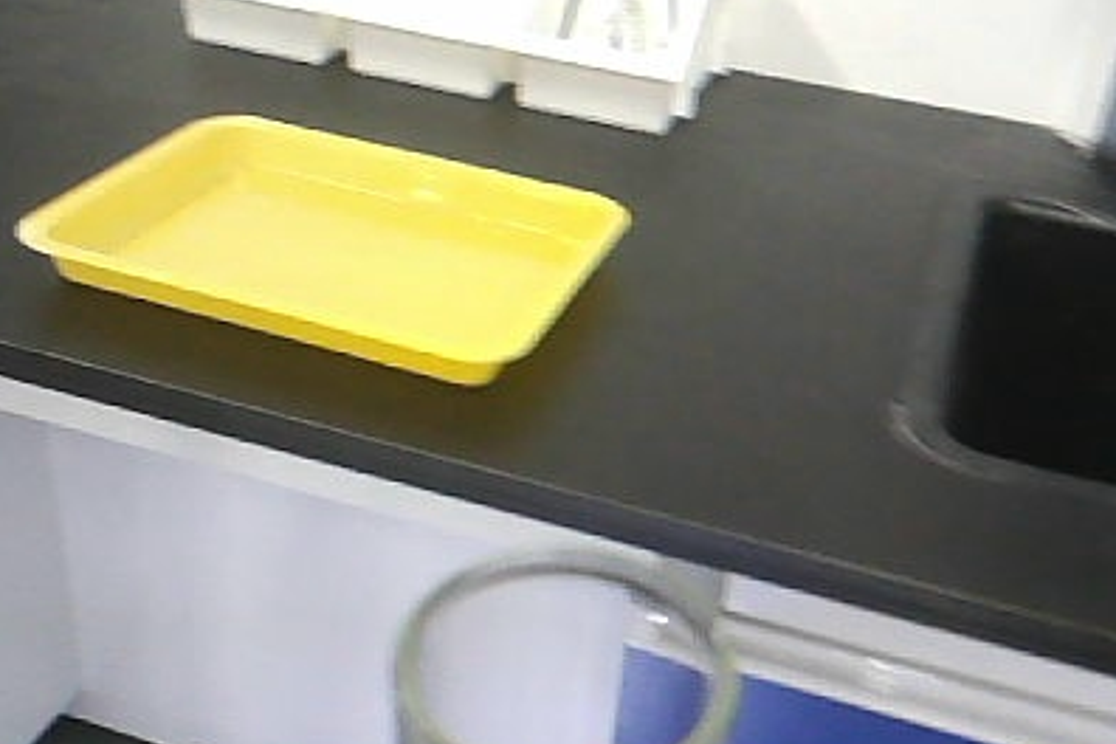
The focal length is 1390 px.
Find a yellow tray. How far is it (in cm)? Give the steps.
Position in the image: (410, 260)
Opposite edges: (82, 186), (571, 298)
Size in the image = √((571 − 82)² + (298 − 186)²) = 502 px
Actual size ≈ 33.6 cm
Depth = focal length × actual size / size in the image = 1390 × 33.6 / 502 = 93.0 cm
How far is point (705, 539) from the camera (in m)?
0.721
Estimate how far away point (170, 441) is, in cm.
80.4
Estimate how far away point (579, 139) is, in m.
1.161
